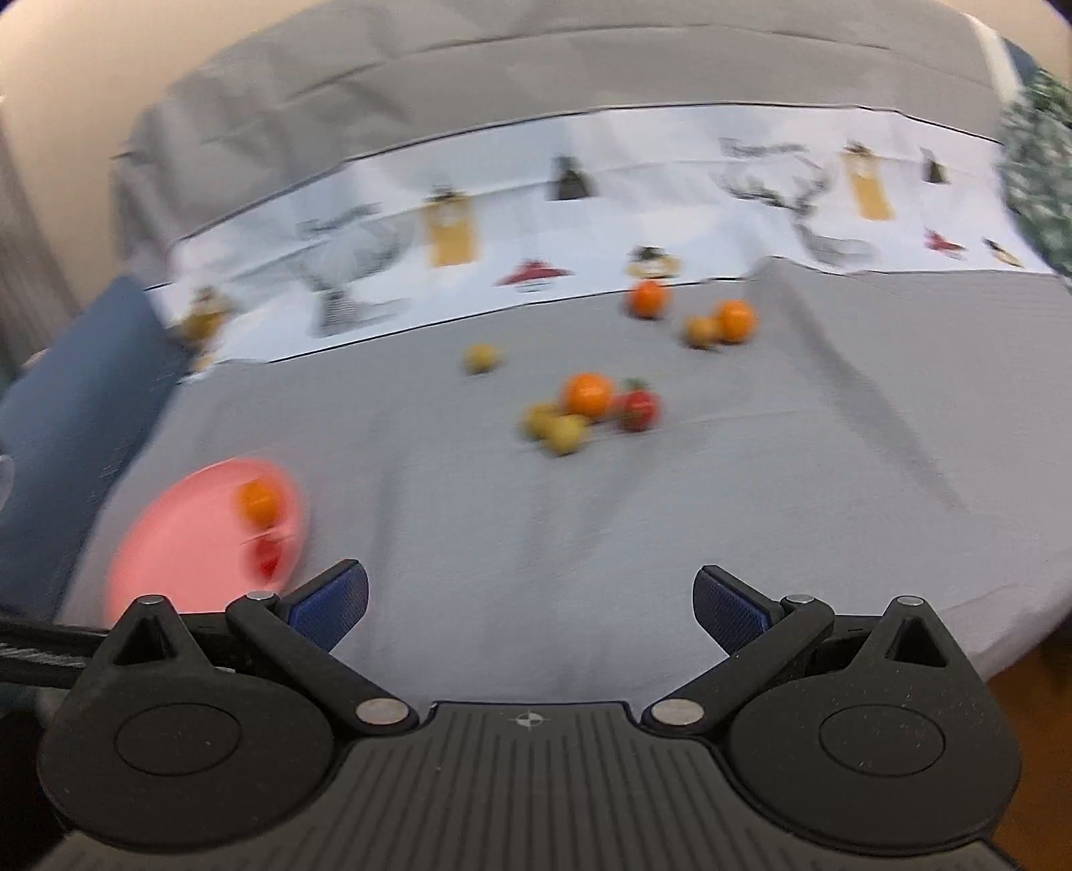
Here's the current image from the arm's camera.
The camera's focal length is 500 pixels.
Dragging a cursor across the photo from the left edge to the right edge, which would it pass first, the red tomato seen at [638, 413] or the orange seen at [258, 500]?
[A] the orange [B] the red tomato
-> A
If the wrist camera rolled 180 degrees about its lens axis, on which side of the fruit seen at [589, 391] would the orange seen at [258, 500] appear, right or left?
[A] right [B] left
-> A
